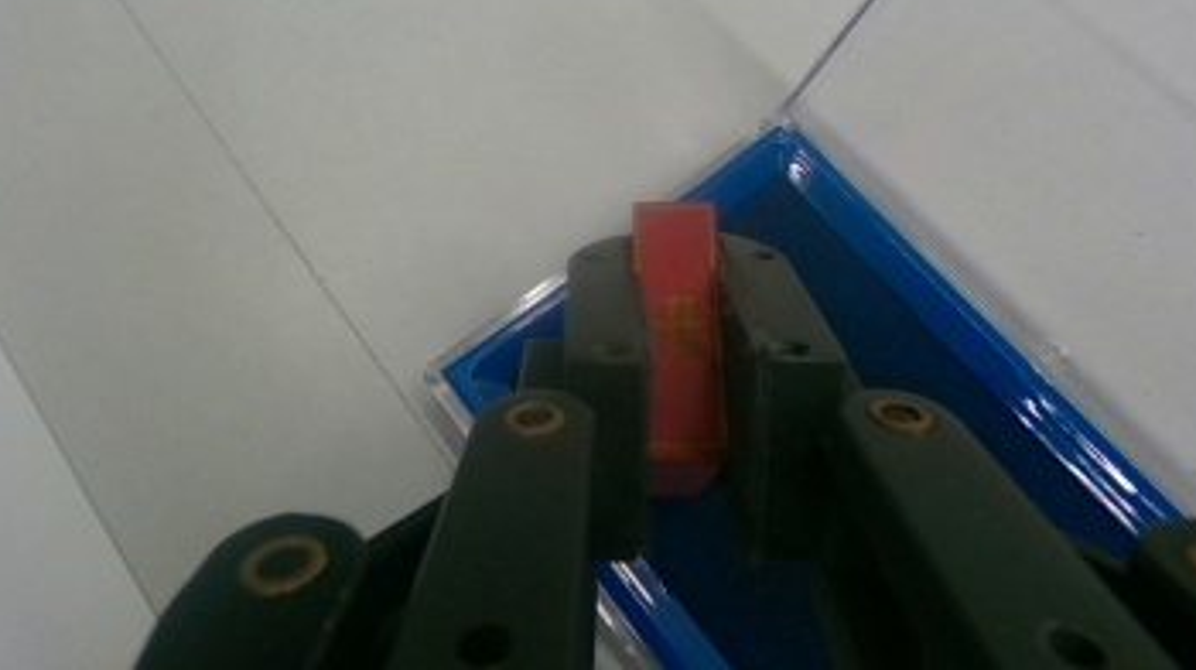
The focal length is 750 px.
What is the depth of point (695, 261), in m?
0.10
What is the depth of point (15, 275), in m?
0.14
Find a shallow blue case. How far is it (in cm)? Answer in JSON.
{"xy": [719, 613], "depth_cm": 11.4}
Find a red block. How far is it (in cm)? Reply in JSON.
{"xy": [678, 251], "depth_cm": 10.3}
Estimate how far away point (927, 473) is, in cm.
6.2
